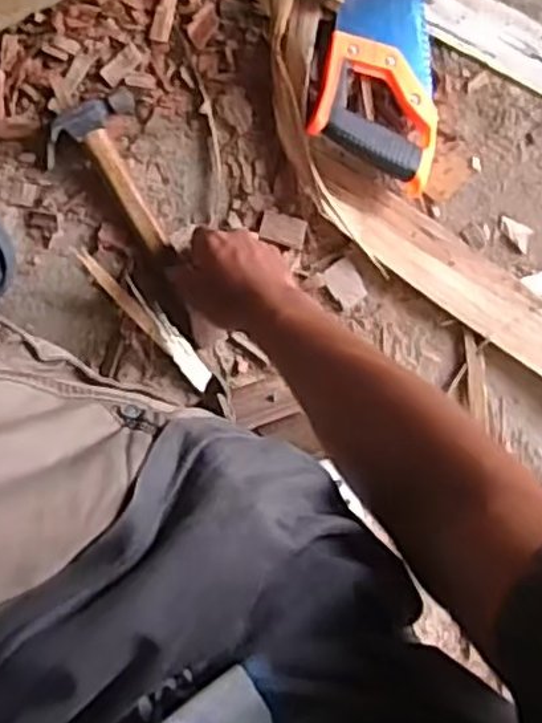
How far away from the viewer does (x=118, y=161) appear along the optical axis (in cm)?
68.8

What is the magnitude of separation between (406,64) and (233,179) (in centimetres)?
19.4

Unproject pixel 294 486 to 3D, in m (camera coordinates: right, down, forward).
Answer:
(0.010, 0.055, 0.387)

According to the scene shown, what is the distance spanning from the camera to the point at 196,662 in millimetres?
344

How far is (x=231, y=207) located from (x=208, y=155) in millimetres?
53

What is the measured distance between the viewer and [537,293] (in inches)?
30.73

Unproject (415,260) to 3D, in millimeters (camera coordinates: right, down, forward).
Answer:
(135, -98, 750)

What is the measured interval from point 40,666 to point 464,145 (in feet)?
2.04

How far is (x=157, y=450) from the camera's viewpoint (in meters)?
0.35

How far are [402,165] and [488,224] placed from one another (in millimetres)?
119

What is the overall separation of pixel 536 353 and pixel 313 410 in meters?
0.36

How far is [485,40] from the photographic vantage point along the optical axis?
0.75 meters

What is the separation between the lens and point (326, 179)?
734 millimetres

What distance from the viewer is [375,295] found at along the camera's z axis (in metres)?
0.76

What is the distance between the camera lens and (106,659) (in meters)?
0.31

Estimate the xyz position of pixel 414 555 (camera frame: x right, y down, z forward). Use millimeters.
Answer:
(70, 92, 419)

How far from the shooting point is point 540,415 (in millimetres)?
800

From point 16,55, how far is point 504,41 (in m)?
0.47
